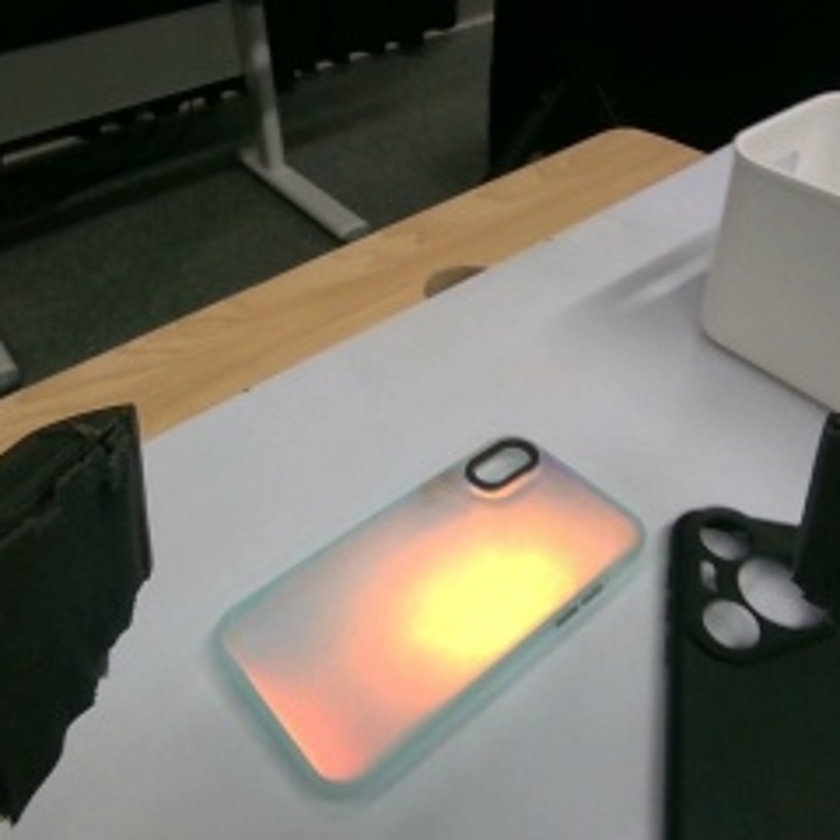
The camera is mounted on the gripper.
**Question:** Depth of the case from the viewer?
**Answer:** around 10.2 inches

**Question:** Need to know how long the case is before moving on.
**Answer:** around 5.7 inches

